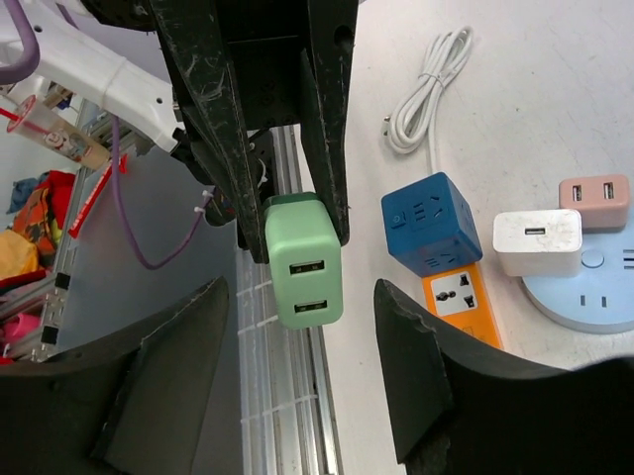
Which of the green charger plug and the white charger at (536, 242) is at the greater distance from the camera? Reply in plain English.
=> The white charger is further.
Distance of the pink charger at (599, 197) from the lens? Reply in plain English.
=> Close to 26.1 cm.
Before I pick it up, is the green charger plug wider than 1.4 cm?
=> Yes
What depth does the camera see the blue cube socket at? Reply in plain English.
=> Somewhere near 30.2 cm.
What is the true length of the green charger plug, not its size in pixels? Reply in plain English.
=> Probably 5.4 cm.
